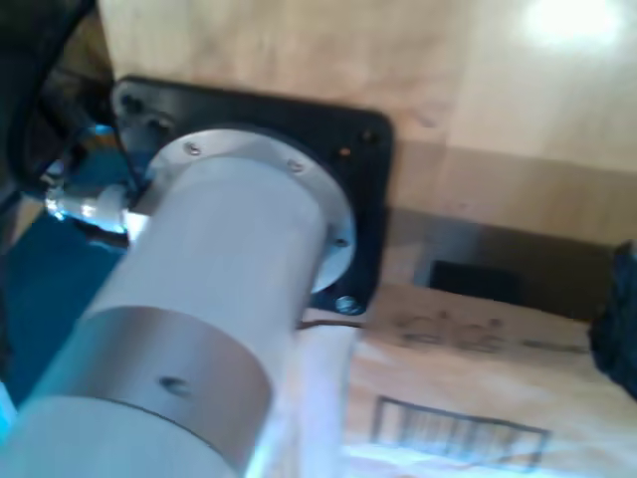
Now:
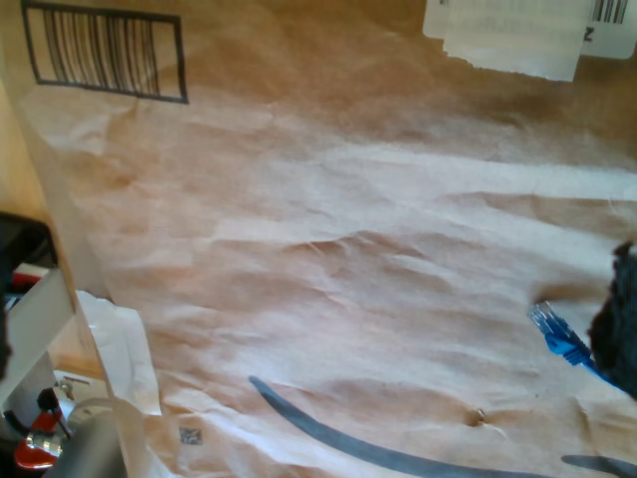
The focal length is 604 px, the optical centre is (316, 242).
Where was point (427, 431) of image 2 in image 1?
out of view
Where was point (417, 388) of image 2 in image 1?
out of view
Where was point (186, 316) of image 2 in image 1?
out of view
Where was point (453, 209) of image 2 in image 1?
out of view
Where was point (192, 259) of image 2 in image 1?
out of view
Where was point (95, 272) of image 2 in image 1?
out of view
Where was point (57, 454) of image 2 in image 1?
out of view
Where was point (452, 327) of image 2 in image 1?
out of view
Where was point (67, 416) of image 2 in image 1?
out of view
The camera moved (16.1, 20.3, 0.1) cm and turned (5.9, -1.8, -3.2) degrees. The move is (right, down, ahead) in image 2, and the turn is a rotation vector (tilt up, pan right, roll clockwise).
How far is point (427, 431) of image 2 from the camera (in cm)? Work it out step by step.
Match in image 1: out of view, so can't triangulate
Depth by eye ≈ 41.8 cm
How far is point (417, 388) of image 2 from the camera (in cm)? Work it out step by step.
Match in image 1: out of view, so can't triangulate
Depth by eye ≈ 39.3 cm
